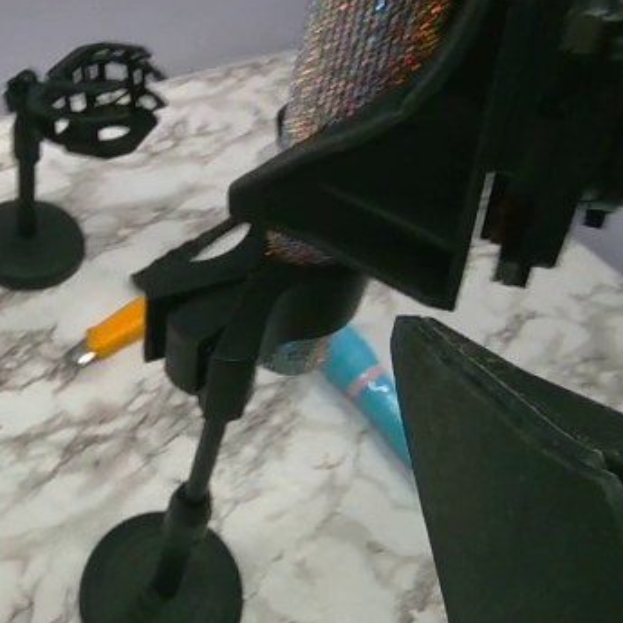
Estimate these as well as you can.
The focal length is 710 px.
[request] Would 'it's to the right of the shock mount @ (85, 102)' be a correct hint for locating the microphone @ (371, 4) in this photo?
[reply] yes
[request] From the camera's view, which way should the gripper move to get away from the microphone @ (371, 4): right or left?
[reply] left
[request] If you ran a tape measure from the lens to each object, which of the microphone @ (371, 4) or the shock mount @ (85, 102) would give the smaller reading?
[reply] the microphone
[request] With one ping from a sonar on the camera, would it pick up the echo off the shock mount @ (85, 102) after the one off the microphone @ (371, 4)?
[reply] yes
